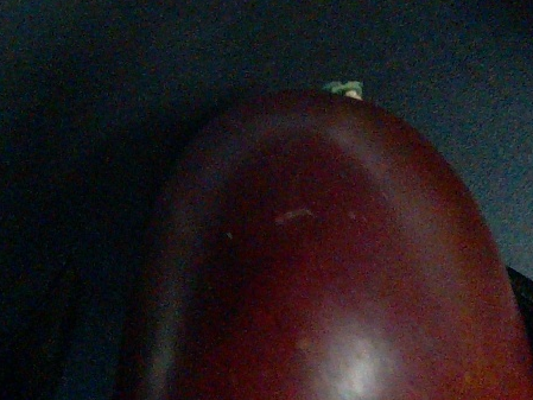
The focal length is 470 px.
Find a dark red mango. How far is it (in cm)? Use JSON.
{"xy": [327, 297], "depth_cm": 6.1}
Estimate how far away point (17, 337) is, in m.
0.078
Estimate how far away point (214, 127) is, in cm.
8.7
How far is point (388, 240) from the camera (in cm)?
6.5
